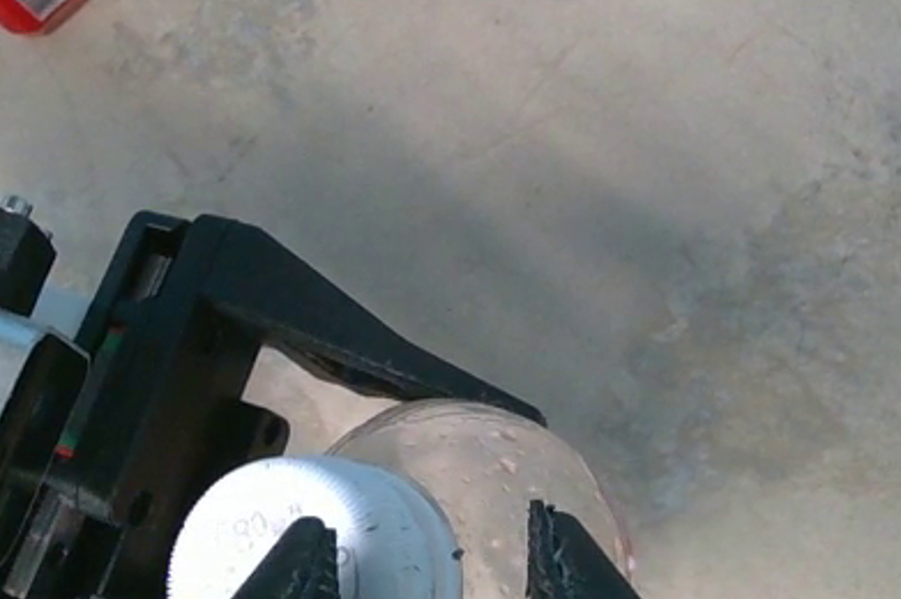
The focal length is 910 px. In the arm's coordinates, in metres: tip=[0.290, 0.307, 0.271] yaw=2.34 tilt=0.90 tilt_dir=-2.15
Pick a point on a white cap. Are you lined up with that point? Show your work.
White cap: at (397, 537)
Spot straight below the gripper: (469, 570)
Error right in the image ≈ -0.006 m
Error up in the image ≈ 0.003 m
Image right, in the arm's axes = (cos(yaw), sin(yaw)) = (cos(2.34), sin(2.34)) = (-0.696, 0.718)
Image up, in the arm's axes = (-sin(yaw), cos(yaw)) = (-0.718, -0.696)
Move = error right · image right + error up · image up = -0.006 · (-0.696, 0.718) + 0.003 · (-0.718, -0.696) = (0.002, -0.006) m
Target = tip + move = (0.290, 0.307) + (0.002, -0.006) = (0.292, 0.301) m
Length of the move = √(0.002² + (-0.006)²) = 0.006 m
Lined up (within 0.02 m)? 0.006 < 0.02, so yes
